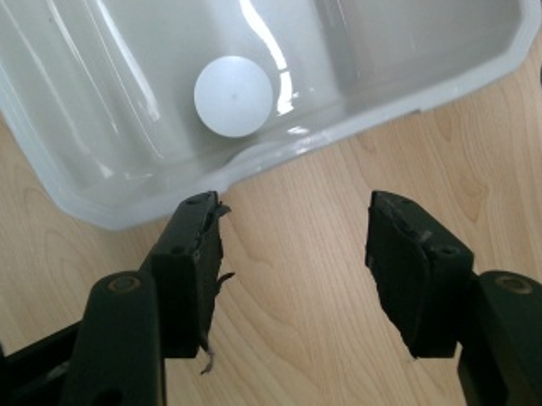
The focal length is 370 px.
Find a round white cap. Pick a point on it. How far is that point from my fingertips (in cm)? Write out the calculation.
Where the fingertips would meet: at (294, 222), depth ≈ 11.2 cm
Round white cap: at (234, 91), depth ≈ 18.8 cm
Forward = object depth - fingertip depth = 18.8 - 11.2 = 7.6 cm
Right of the fingertips ≈ -2.4 cm
Down from the fingertips ≈ -6.2 cm
Total distance = √(forward² + right² + down²) = √(7.6² + (-2.4)² + (-6.2)²) = 10.1 cm
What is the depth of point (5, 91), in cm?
11.0
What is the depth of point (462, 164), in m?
0.270
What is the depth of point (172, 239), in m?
0.078
